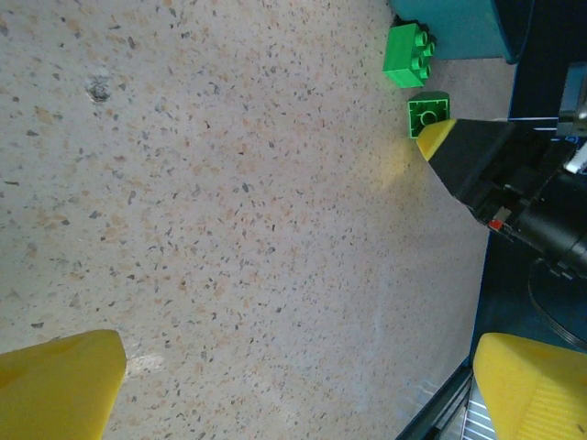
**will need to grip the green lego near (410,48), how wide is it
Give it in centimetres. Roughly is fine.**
Approximately 3 cm.

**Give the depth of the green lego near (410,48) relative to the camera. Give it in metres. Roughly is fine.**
Approximately 0.24 m.

